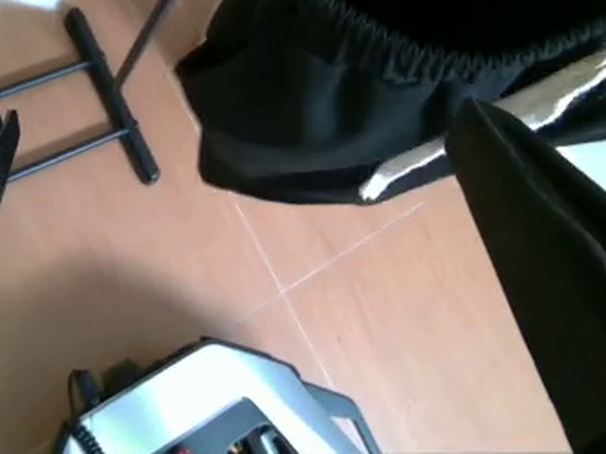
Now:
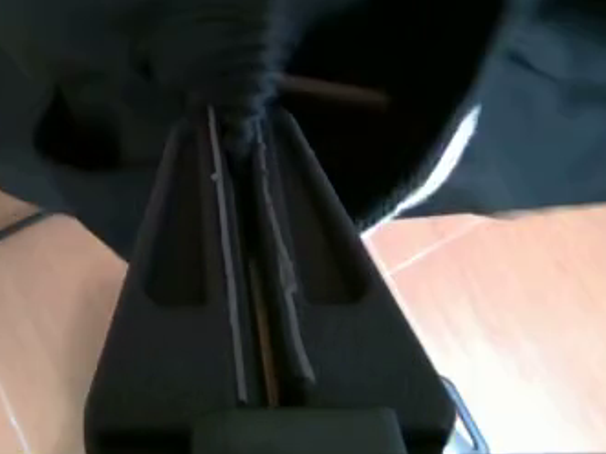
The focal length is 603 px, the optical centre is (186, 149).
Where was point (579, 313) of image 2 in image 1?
[457, 330]
